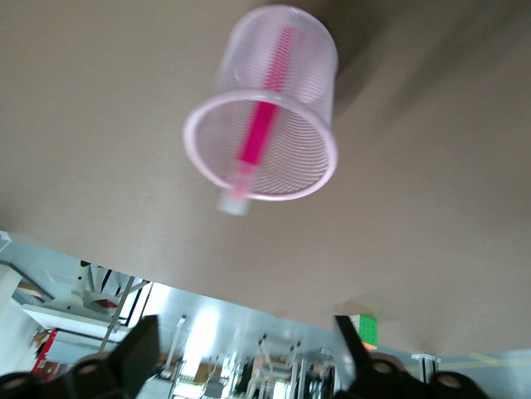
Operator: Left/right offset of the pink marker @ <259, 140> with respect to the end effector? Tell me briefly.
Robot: Just about 0.2 in right.
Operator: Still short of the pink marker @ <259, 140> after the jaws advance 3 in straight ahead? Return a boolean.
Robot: False
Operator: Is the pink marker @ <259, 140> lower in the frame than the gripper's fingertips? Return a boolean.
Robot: False.
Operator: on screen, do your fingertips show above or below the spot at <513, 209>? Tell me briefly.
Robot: The fingertips appear below the spot at <513, 209> in the picture.
